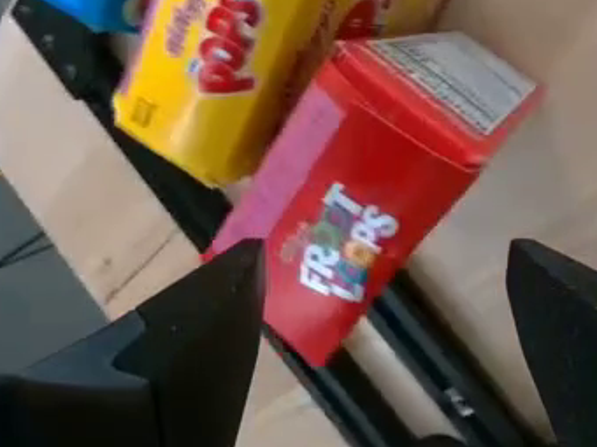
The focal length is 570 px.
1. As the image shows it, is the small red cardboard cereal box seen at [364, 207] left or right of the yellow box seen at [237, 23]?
Right
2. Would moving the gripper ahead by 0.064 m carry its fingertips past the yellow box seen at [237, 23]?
Yep
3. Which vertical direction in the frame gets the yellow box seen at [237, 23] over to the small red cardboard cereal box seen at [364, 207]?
Down
